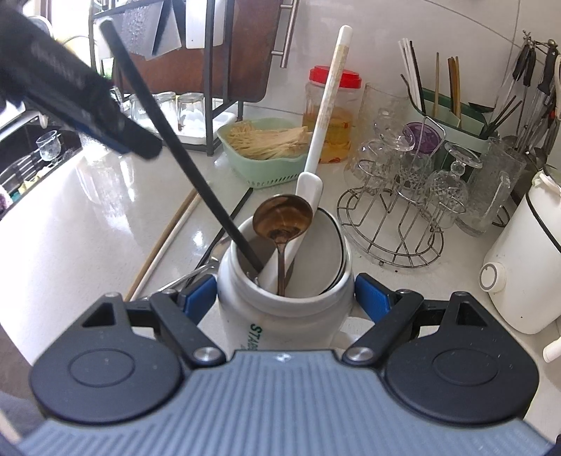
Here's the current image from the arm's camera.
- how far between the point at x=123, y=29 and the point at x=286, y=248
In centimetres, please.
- about 51.2 cm
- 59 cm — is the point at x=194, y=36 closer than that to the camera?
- yep
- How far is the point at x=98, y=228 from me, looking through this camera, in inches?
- about 11.4 in
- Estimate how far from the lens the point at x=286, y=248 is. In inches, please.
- about 5.1 in
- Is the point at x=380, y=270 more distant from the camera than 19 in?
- nope
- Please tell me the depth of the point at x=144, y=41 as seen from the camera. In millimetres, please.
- about 337 mm
